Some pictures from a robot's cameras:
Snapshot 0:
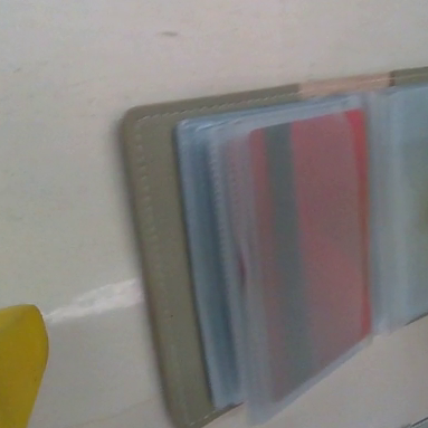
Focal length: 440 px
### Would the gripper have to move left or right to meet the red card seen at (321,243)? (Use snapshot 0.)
Right.

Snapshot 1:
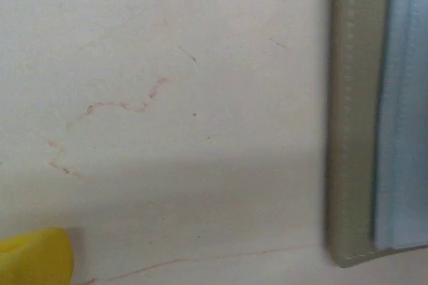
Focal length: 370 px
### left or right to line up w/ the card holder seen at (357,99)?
Right.

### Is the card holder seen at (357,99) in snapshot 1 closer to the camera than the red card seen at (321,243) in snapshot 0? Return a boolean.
True

